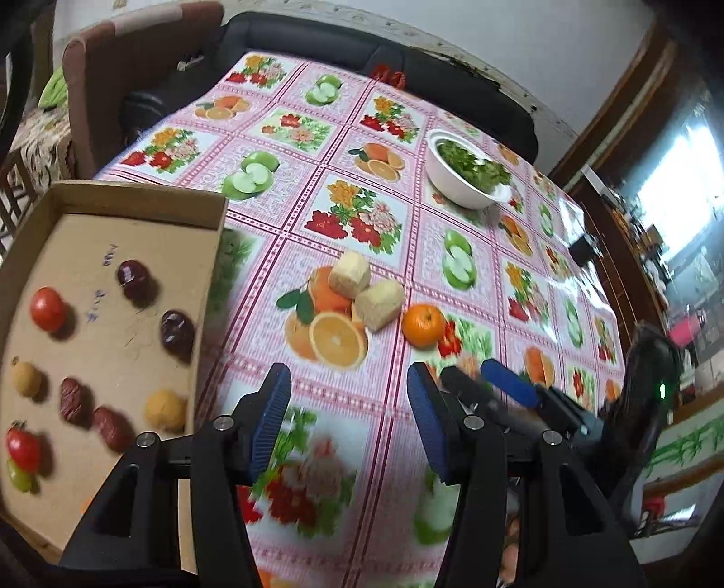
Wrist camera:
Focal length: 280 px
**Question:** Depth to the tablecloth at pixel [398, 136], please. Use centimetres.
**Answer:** Roughly 39.0cm

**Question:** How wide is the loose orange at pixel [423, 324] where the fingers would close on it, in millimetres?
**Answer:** Roughly 38mm

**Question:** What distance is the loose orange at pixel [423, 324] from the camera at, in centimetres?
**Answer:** Roughly 20.9cm

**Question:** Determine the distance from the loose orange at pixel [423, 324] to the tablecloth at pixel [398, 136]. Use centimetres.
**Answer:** Roughly 33.3cm

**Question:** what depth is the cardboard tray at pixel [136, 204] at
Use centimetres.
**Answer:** Roughly 17.9cm

